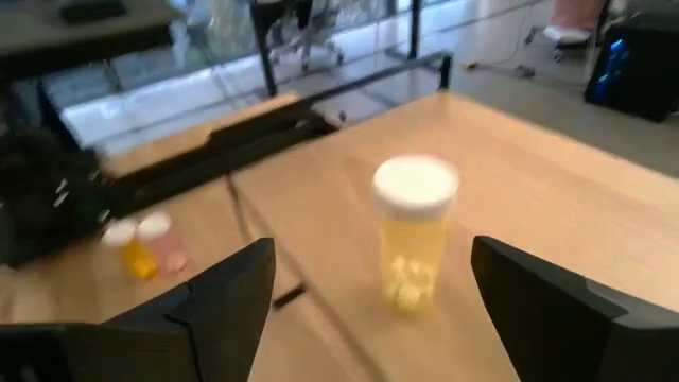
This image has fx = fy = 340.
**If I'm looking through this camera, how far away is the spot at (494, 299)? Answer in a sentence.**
The camera is separated from the spot at (494, 299) by 9.3 centimetres.

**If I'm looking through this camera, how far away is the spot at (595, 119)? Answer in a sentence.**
The camera is separated from the spot at (595, 119) by 204.5 centimetres.

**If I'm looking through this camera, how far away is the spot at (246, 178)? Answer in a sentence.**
The camera is separated from the spot at (246, 178) by 21.8 centimetres.

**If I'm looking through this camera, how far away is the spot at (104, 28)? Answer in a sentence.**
The camera is separated from the spot at (104, 28) by 64.0 centimetres.

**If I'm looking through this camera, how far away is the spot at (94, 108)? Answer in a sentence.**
The camera is separated from the spot at (94, 108) by 274.0 centimetres.

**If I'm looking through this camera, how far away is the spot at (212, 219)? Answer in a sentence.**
The camera is separated from the spot at (212, 219) by 40.7 centimetres.

